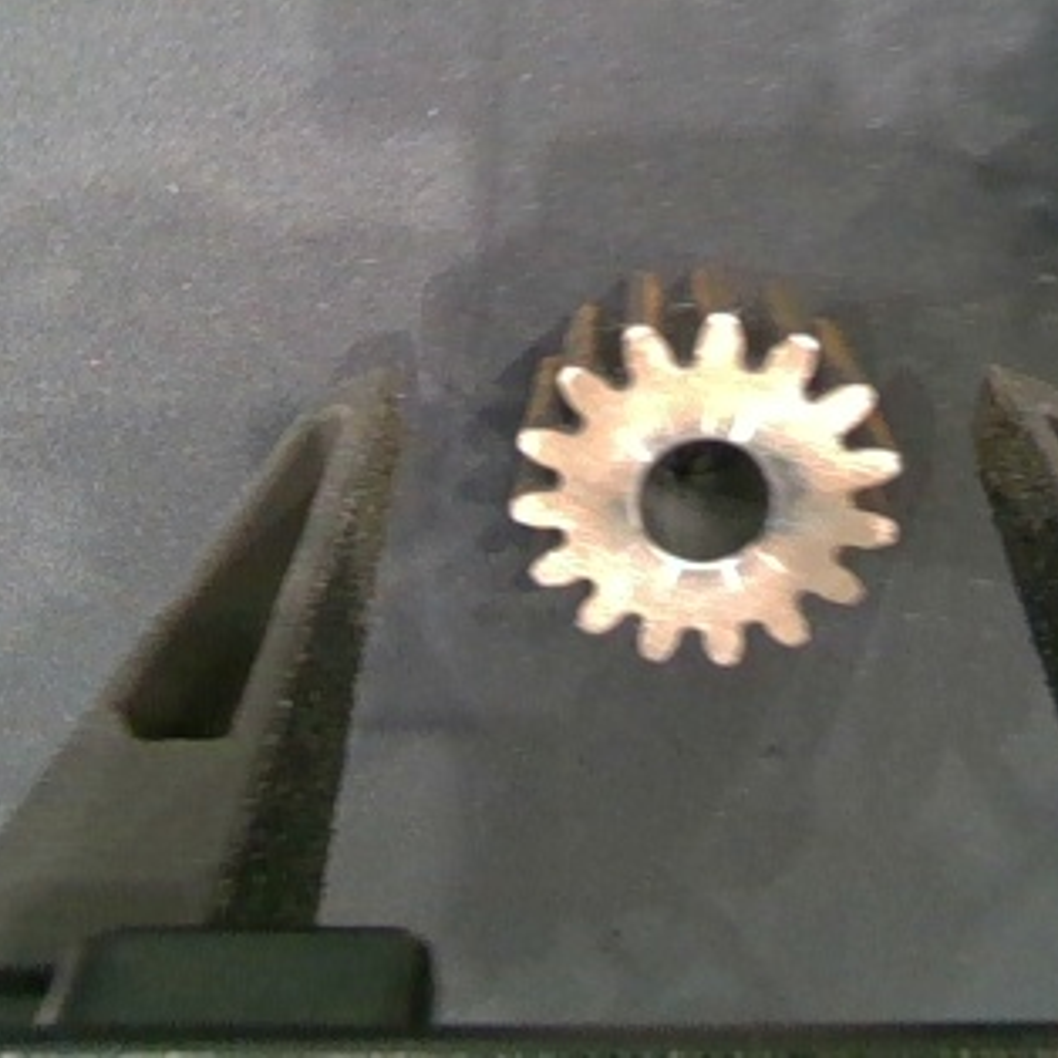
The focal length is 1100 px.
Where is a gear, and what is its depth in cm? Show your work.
Location: (709, 446)
Opposite edges: (525, 429), (880, 545)
Apparent size = sqrt((880 - 525)^2 + (545 - 429)^2) = 373 px
Actual size: about 3.9 cm
Distance from the camera = focal length * actual size / apparent size = 1100 * 3.9 / 373 = 11.5 cm
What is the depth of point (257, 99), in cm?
12.7
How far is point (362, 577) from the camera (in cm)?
10.2
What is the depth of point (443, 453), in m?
0.144
